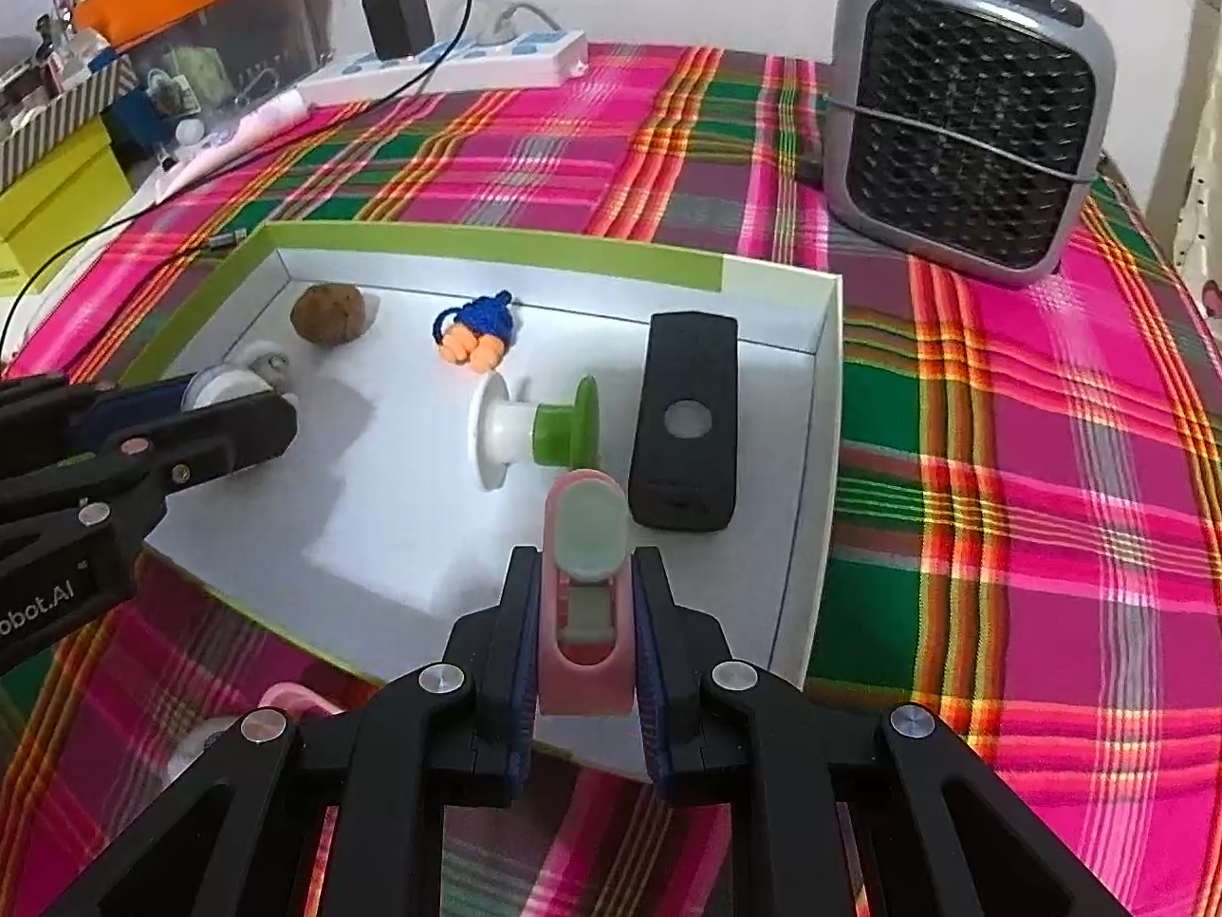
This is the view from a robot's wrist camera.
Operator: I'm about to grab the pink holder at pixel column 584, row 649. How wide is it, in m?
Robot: approx. 0.017 metres
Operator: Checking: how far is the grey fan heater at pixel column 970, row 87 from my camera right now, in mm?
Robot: approx. 149 millimetres
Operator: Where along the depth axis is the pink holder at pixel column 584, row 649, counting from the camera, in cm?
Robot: approx. 10.3 centimetres
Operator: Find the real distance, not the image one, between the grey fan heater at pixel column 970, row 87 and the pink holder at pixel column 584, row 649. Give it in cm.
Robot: approx. 21.8 centimetres
